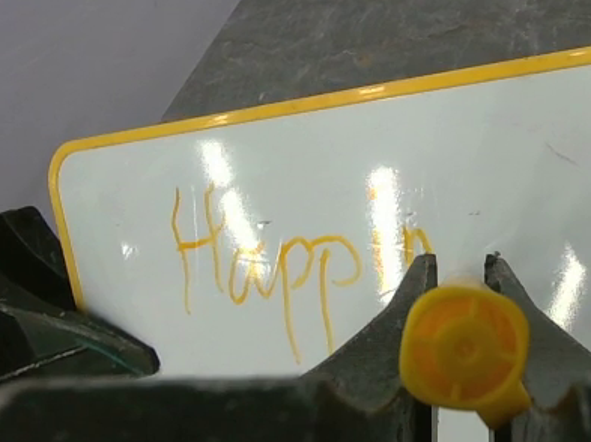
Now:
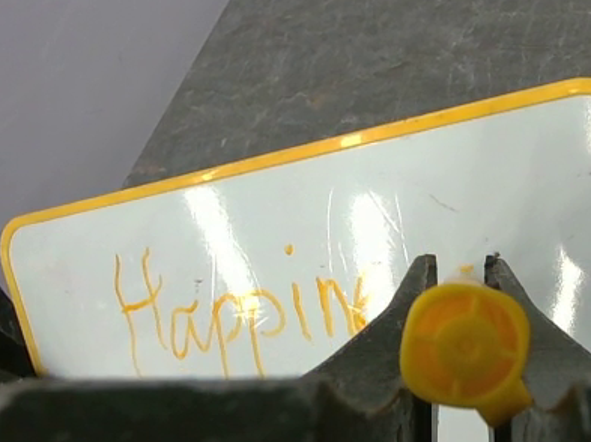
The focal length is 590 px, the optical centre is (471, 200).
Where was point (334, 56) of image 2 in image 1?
[385, 15]
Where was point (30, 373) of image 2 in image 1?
[72, 308]
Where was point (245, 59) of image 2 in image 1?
[288, 13]
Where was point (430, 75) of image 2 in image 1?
[490, 41]
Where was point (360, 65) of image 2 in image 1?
[413, 26]
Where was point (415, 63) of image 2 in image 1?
[474, 28]
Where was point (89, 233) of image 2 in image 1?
[149, 164]
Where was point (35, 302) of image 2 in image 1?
[81, 234]
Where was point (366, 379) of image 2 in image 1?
on the gripper
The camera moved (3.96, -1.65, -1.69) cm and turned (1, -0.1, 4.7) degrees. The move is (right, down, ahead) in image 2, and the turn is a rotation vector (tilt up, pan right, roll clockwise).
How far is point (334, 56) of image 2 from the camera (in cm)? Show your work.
Same point in image 1: (385, 15)
Lens distortion: small
With the camera's turn undone = (385, 15) rotated by (-1, 0.1, -4.7) degrees = (372, 34)
Shift in x = 372 - 334 = 38 px
Pixels from centre = 372 - 471 = -99 px
Depth = (focal length * move right - pixels from centre * move ahead) / shift = (590 * 3.96 - (-99) * (-1.69)) / 38 = (2336.4 - 167.31) / 38 = 2169.09 / 38 = 57.1 cm
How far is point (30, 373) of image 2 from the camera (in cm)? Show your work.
Same point in image 1: (72, 308)
Lens distortion: too large to triangulate
Estimated depth ≈ 32.7 cm
